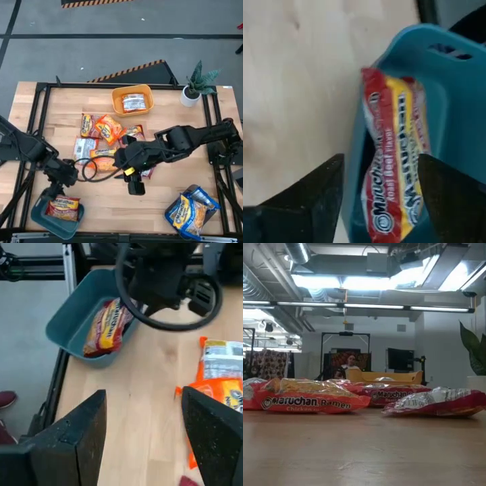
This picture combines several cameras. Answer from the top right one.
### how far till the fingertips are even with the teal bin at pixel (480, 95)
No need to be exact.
14 cm

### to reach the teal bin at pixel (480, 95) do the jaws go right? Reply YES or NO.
YES

